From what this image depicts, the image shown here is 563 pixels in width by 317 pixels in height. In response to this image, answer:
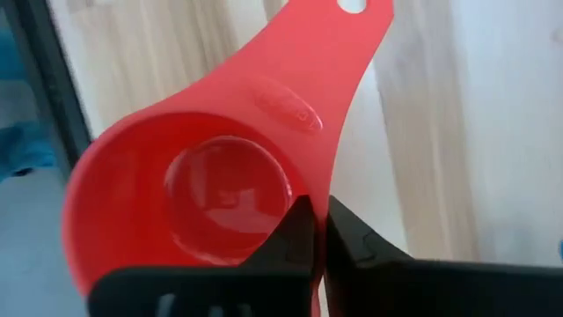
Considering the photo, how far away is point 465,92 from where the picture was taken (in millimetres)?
136

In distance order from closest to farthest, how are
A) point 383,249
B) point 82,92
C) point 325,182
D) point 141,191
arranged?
point 383,249
point 325,182
point 141,191
point 82,92

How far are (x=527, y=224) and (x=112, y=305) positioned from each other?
0.603 ft

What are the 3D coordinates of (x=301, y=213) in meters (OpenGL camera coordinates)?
(0.005, -0.017, -0.087)

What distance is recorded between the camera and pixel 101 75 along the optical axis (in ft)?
0.444

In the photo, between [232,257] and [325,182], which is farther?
[232,257]

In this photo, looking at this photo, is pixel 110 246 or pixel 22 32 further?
pixel 22 32

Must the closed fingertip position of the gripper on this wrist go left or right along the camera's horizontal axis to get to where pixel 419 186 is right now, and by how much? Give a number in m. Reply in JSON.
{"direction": "right", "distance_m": 0.057}

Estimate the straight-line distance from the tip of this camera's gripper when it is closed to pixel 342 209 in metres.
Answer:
0.019

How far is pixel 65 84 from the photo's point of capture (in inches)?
5.30

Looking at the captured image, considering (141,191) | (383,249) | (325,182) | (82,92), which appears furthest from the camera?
(82,92)

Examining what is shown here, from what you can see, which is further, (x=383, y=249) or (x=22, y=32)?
(x=22, y=32)

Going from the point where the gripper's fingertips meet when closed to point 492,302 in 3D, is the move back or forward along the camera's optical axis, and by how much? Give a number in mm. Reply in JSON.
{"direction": "back", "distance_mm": 75}

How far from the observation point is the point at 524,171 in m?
0.141

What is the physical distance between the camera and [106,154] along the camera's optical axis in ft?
0.315

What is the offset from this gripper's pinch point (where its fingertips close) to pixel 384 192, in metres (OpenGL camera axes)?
(0.039, 0.001, -0.034)

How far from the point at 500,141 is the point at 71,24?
21.3cm

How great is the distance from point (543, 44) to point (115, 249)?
0.205m

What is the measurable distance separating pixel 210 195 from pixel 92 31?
9.5 cm

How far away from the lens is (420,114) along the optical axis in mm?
137

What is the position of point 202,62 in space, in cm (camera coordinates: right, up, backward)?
(-3.9, 4.5, -13.4)

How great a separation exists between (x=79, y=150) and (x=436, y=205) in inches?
7.10

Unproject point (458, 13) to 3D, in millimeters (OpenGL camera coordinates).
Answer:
(80, 67, -130)

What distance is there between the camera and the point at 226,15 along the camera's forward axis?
0.131 meters

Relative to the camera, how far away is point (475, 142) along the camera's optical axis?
13.9 centimetres

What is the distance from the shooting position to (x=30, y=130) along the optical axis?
137 millimetres

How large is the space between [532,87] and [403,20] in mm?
70
